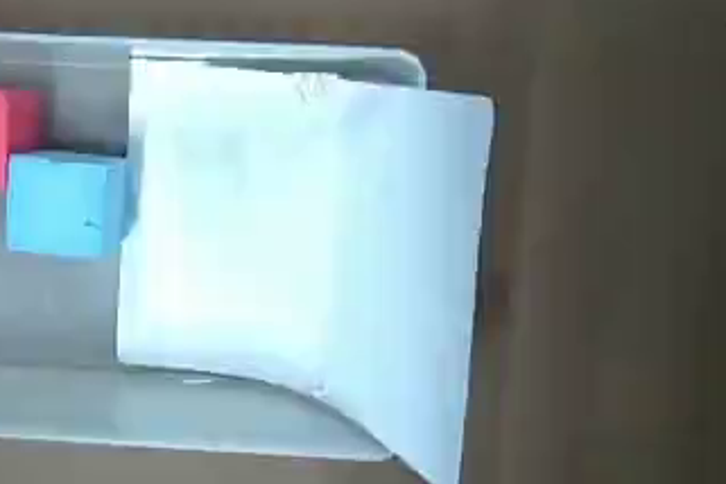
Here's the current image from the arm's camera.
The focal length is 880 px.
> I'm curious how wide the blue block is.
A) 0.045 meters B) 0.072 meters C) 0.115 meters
B) 0.072 meters
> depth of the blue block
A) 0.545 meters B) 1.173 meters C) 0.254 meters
A) 0.545 meters
